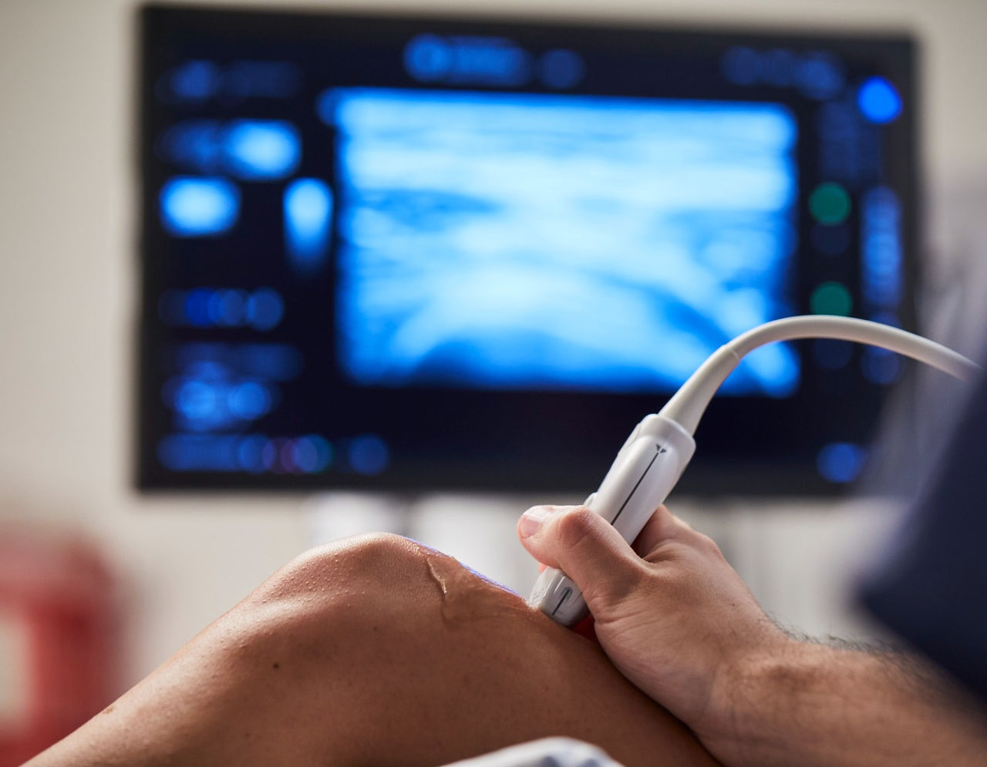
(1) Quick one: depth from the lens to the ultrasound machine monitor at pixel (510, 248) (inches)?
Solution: 37 inches.
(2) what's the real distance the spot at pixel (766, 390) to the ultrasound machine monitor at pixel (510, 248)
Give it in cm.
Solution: 19 centimeters.
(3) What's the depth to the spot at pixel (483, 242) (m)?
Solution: 0.93 meters.
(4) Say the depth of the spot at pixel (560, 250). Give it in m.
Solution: 0.93 meters.
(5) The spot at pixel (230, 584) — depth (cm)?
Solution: 105 centimeters.
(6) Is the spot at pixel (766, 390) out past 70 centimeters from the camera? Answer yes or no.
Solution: Yes.
